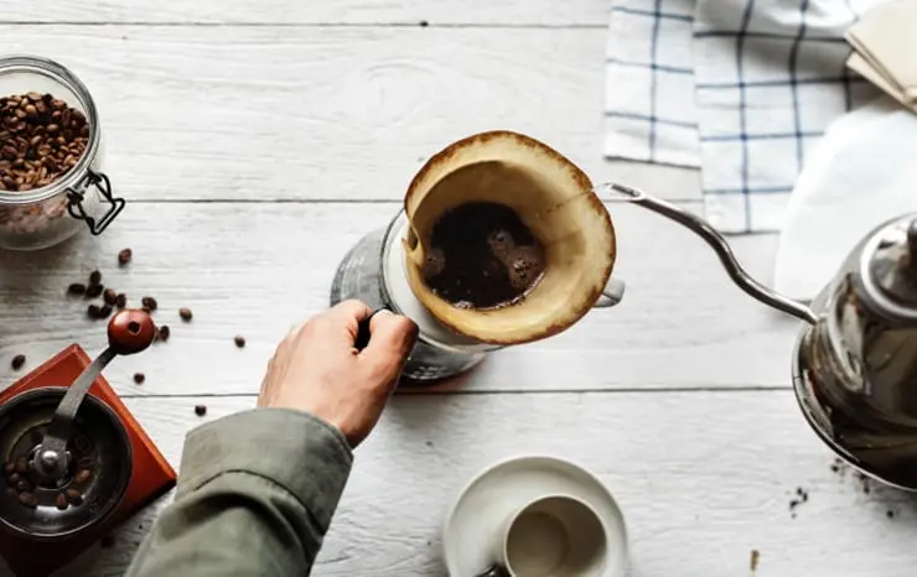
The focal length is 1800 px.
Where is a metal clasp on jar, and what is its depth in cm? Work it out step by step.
Position in the image: (105, 195)
Opposite edges: (83, 176), (104, 229)
Span in pixels = sqrt((104 - 83)**2 + (229 - 176)**2) = 57 px
True span ~ 4.0 cm
Depth = focal length * true span / span in pixels = 1800 * 4.0 / 57 = 126.3 cm
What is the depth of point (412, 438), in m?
1.31
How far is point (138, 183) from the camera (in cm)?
132.1
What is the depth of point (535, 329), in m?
1.11
